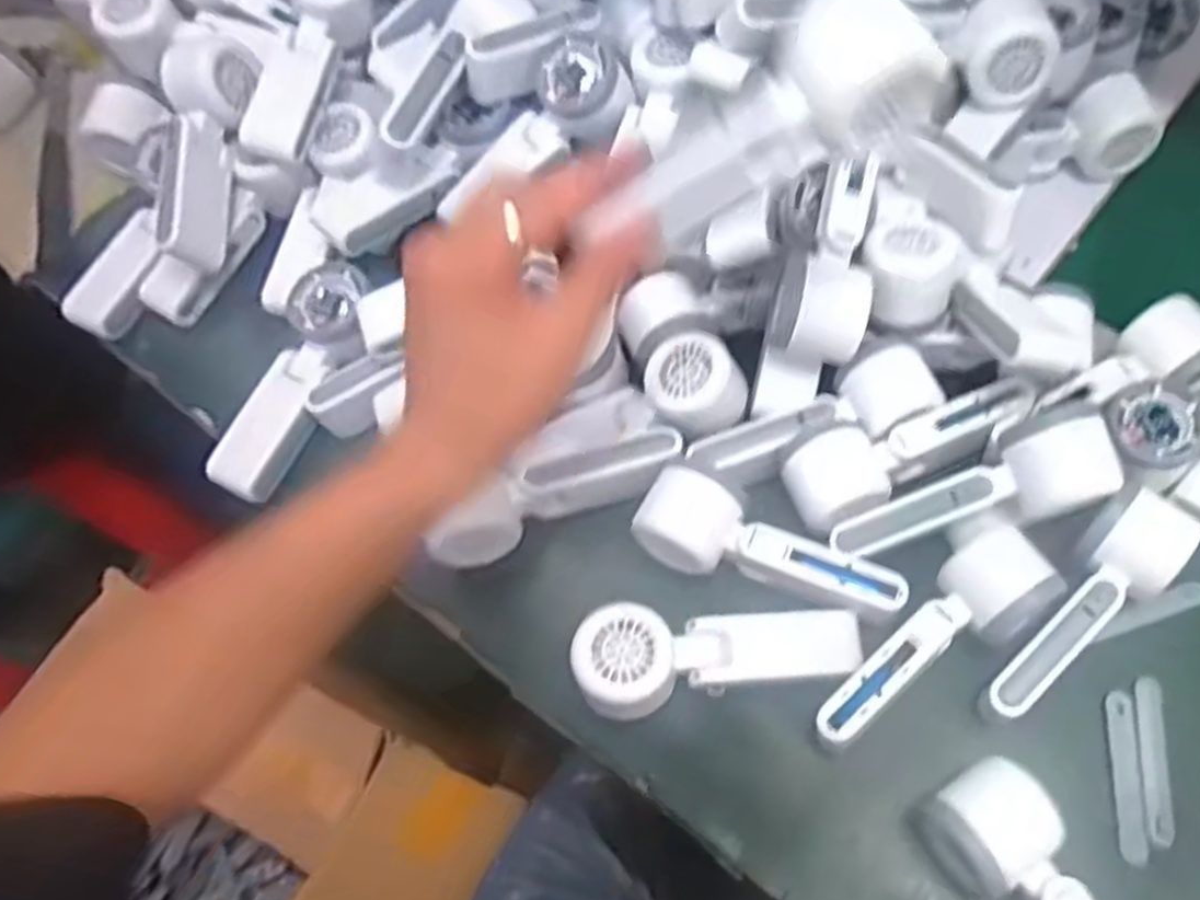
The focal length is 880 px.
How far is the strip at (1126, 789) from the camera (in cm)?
49.7
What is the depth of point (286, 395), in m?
0.577
